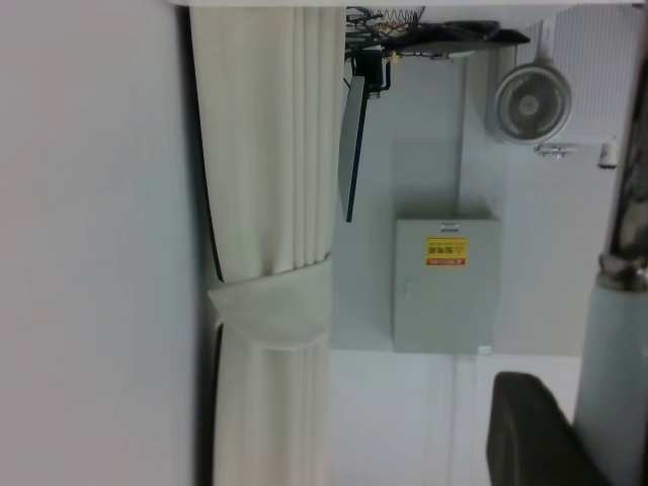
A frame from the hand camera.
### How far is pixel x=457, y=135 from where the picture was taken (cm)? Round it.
Approximately 281 cm.

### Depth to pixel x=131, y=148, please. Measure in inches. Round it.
About 21 in.

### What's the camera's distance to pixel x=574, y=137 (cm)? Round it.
256 cm or so.

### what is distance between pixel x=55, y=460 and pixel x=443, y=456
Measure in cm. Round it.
Roughly 302 cm in a straight line.

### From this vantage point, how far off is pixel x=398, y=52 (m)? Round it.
Maybe 1.68 m.

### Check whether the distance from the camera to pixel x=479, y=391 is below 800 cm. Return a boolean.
true

